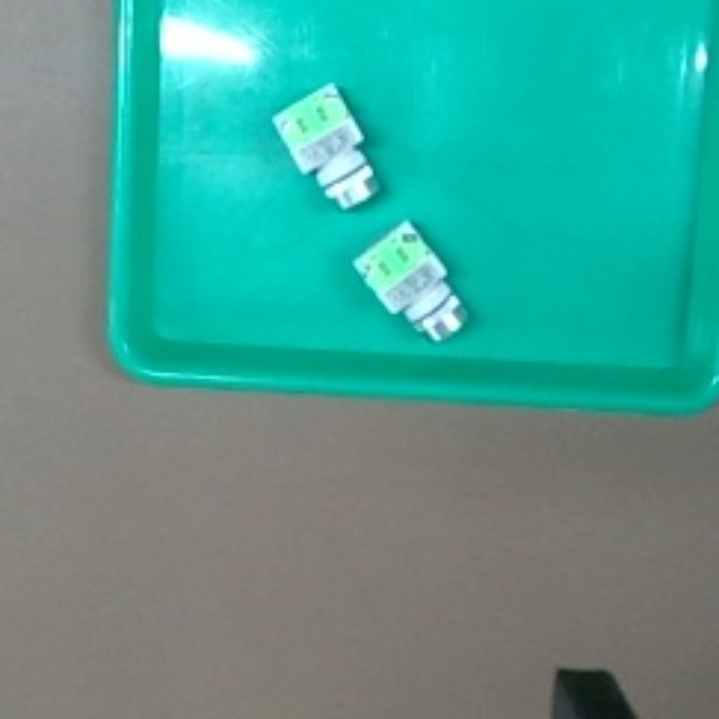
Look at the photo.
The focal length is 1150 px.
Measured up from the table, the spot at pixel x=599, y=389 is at 1.7 centimeters.
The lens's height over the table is 63.4 centimeters.
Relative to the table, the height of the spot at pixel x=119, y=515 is 0.0 centimeters.
